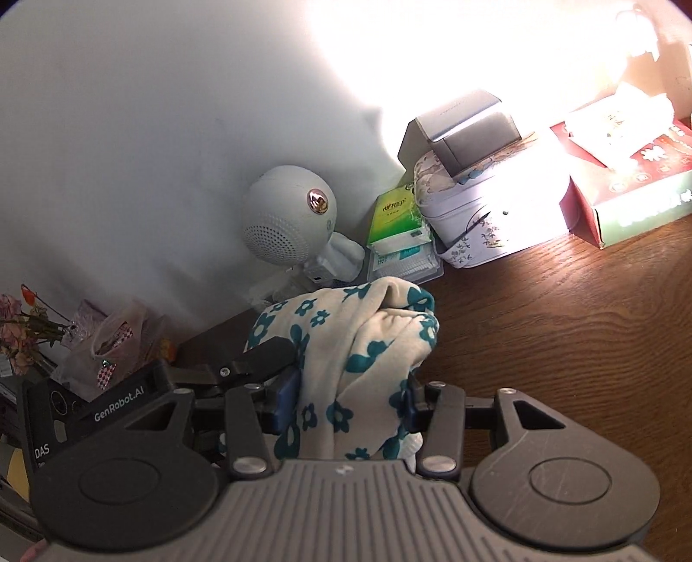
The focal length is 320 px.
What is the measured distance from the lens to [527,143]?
0.15 metres

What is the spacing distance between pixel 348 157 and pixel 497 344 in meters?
0.18

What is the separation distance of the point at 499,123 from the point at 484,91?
0.03 m

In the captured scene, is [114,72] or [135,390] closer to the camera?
[135,390]

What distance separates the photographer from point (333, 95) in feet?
0.69

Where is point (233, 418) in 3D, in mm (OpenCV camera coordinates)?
(-28, 32, 74)

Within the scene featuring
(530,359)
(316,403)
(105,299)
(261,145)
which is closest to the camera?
(316,403)

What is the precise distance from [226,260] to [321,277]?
155 millimetres

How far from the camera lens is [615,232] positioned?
0.14 metres

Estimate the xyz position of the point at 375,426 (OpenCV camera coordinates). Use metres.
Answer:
(0.010, 0.047, 0.106)

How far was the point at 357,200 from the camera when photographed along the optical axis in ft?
0.91

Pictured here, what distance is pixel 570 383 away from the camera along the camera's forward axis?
126 mm

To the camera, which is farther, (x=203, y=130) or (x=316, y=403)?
(x=203, y=130)

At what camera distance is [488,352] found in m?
0.17

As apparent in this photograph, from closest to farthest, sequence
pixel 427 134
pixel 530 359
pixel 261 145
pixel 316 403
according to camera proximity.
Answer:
1. pixel 316 403
2. pixel 530 359
3. pixel 427 134
4. pixel 261 145

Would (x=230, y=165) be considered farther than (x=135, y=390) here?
Yes

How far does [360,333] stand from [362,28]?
20.0 cm

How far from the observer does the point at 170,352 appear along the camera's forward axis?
0.54 meters

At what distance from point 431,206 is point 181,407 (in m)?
0.17

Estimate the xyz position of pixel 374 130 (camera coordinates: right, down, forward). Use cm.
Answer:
(2.2, -12.6, 22.8)

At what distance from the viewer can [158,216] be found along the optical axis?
33.2 centimetres

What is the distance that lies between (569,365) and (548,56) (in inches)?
8.02

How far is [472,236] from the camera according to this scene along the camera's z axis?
0.629ft
